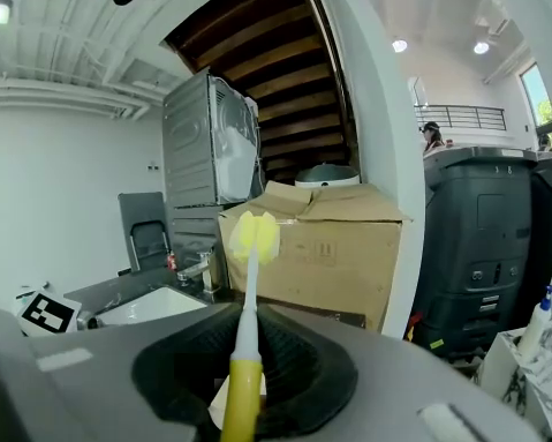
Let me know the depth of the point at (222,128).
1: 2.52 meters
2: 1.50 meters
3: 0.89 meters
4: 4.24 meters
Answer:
3
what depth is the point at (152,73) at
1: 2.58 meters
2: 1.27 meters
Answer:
2
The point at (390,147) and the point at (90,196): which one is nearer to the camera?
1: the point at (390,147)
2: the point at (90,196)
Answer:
1
